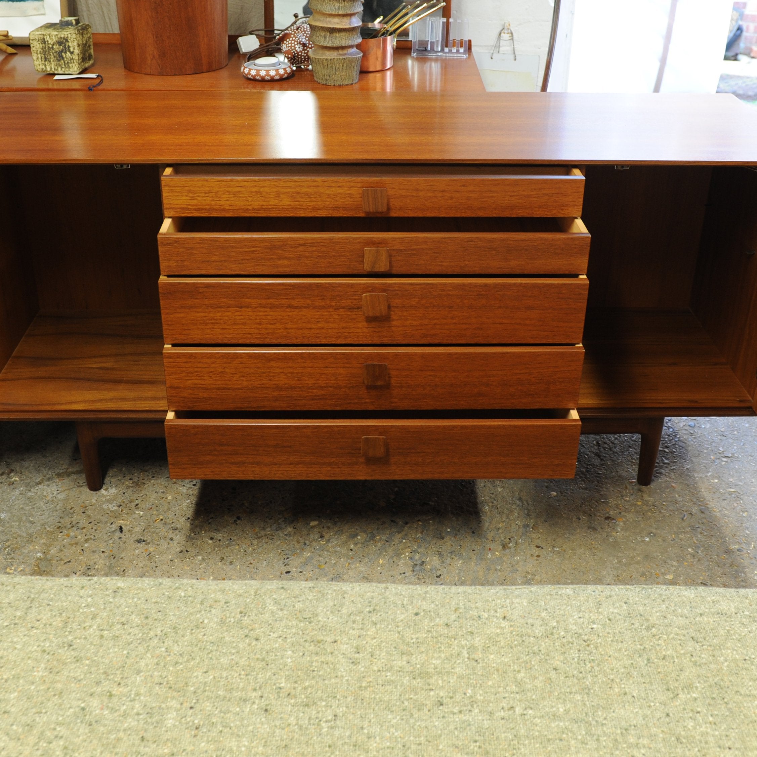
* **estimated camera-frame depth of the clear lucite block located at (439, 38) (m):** 2.77
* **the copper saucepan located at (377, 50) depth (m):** 2.62
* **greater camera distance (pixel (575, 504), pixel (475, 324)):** pixel (575, 504)
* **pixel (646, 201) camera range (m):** 2.69
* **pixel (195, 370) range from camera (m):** 2.20
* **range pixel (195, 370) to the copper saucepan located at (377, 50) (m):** 0.84
